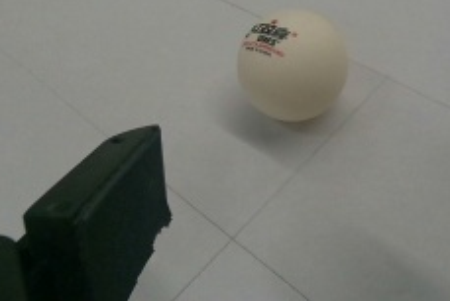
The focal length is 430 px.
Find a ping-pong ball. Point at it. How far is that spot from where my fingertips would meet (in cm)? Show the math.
Where the fingertips would meet: pixel (323, 154), depth ≈ 11.2 cm
Ping-pong ball: pixel (291, 52), depth ≈ 13.6 cm
Ahead = object depth − fingertip depth = 13.6 − 11.2 = 2.4 cm
Right of the fingertips ≈ -0.8 cm
Down from the fingertips ≈ -3.1 cm
Total distance = √(ahead² + right² + down²) = √(2.4² + (-0.8)² + (-3.1)²) = 4.0 cm
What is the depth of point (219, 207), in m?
0.143
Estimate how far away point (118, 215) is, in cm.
7.3
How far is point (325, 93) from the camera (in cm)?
14.4
